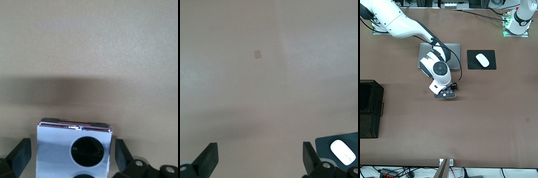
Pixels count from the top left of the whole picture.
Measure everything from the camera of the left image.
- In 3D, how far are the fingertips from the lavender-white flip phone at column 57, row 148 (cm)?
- around 3.0cm
